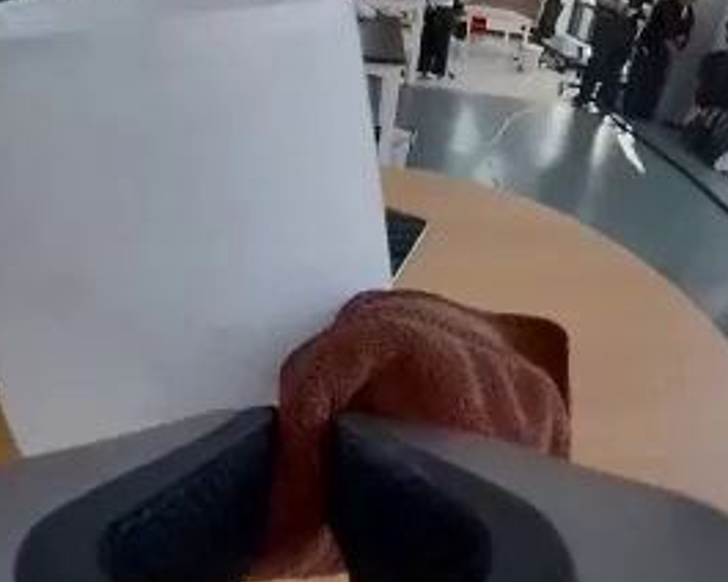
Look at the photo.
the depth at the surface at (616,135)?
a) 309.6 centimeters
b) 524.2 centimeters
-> a
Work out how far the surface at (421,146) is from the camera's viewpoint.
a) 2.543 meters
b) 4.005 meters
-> a
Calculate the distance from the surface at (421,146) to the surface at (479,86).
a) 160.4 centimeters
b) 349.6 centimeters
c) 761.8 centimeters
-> a
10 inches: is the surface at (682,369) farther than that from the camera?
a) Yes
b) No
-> a
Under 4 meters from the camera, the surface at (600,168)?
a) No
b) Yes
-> b
